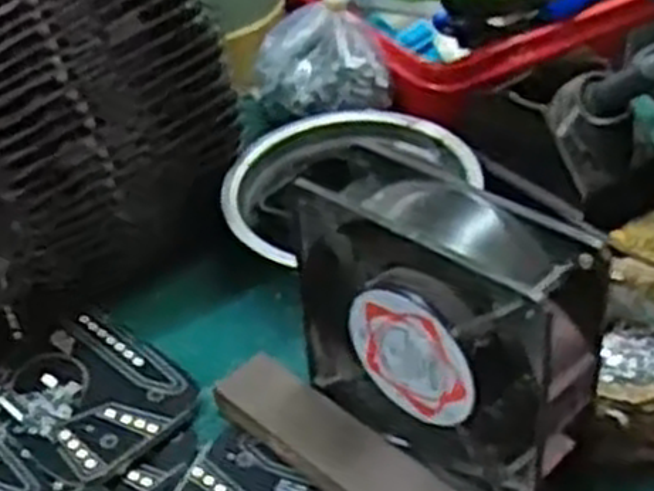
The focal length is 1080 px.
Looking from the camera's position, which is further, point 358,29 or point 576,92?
point 358,29

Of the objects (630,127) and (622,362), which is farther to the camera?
(630,127)

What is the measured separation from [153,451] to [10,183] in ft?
0.472

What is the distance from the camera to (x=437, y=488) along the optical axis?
1.420 ft

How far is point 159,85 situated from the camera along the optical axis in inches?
20.57

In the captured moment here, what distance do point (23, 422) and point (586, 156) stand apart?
293 millimetres

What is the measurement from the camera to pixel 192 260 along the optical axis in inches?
22.75

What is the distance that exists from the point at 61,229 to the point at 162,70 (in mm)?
93

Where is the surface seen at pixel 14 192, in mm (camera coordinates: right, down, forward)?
(-148, -25, 505)

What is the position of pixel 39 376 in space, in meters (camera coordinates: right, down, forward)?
(-0.136, 0.062, 0.504)

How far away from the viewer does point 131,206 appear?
0.543m

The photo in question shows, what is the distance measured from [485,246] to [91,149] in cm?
21.5

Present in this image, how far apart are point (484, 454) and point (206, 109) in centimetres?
23.1

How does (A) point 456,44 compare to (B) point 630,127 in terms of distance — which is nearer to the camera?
(B) point 630,127

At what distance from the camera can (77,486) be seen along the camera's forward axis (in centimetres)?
45.3

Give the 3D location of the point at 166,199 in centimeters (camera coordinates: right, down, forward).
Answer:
(-8.2, -2.4, 54.8)

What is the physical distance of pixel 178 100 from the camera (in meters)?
0.531

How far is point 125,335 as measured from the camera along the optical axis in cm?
52.4

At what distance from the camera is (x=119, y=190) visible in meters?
0.535

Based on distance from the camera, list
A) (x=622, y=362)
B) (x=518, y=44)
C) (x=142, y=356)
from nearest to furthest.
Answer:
(x=622, y=362), (x=142, y=356), (x=518, y=44)

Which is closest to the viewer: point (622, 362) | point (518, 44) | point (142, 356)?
point (622, 362)

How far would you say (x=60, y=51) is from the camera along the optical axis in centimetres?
48.2

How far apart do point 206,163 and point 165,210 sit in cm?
3.2
